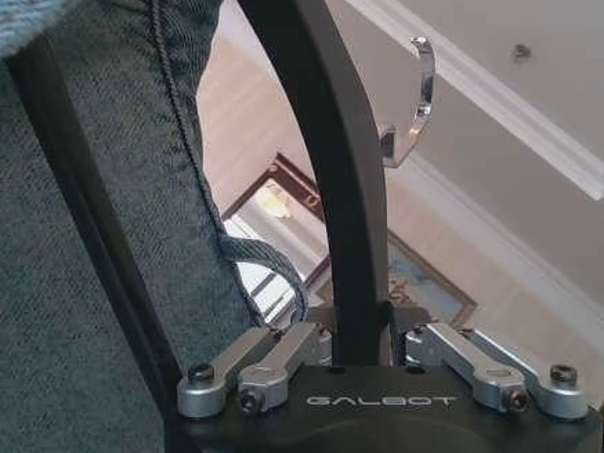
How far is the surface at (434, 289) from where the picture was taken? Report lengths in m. About 3.22 m.
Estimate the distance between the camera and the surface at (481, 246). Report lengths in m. It's about 3.28 m away.
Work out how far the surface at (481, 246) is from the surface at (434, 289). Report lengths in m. I get 0.41 m.
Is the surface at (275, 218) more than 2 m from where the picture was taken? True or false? true
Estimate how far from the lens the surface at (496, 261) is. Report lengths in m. Looks like 3.26 m.
